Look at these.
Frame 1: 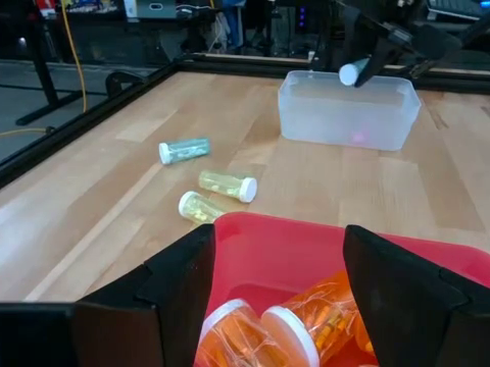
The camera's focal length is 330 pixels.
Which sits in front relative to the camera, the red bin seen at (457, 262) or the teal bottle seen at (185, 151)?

the red bin

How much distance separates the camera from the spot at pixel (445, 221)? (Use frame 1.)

~13.0 in

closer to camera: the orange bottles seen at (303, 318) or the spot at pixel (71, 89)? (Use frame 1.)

the orange bottles seen at (303, 318)

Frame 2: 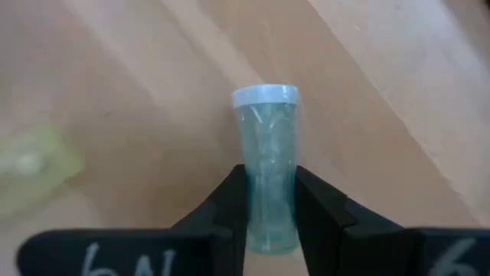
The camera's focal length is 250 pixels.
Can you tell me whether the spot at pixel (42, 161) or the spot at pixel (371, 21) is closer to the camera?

the spot at pixel (42, 161)

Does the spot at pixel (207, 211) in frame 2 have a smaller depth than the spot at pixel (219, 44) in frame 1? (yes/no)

yes

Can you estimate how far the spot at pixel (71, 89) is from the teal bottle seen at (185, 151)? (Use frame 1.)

~117.8 in

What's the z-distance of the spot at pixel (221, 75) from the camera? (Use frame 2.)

~4.4 in

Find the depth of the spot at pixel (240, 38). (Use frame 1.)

~93.2 in

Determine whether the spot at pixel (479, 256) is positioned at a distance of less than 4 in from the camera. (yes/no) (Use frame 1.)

no

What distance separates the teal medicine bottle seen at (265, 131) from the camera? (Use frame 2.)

~3.6 in

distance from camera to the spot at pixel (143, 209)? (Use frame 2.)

~4.0 in

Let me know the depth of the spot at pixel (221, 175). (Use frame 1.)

~14.5 in

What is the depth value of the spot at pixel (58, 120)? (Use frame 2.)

~3.8 in

